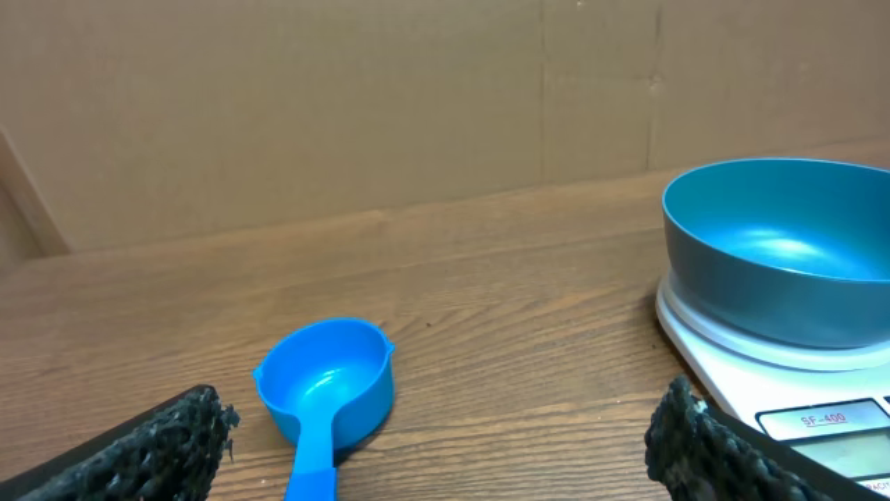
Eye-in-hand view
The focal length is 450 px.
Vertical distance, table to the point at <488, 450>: 0.0cm.
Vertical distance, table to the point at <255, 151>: 10.0cm.
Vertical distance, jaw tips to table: 16.9cm.
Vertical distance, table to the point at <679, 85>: 10.7cm.
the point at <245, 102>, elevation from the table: 15.9cm.
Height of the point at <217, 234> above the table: 0.0cm.
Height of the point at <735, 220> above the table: 5.9cm.
